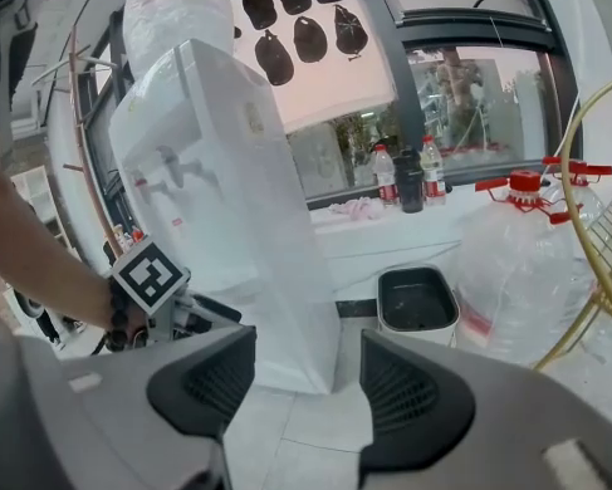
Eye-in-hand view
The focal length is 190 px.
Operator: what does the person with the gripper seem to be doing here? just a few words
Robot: maybe using the water dispenser
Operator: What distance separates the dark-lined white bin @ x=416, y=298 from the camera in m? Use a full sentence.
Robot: As far as I can tell, the dark-lined white bin @ x=416, y=298 is 0.526 metres from the camera.
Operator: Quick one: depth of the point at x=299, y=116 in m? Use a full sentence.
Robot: The point at x=299, y=116 sits 0.776 metres from the camera.
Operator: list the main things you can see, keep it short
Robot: water dispenser, bin, bottles, big water jugs, caps, pink cloth, gripper
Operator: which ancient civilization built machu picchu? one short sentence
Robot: the inca built machu picchu in the 15th century.
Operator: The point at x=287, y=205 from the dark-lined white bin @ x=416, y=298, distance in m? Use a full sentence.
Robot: As the crow flies, the point at x=287, y=205 to the dark-lined white bin @ x=416, y=298 is 0.470 metres.
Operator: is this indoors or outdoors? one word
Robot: indoors
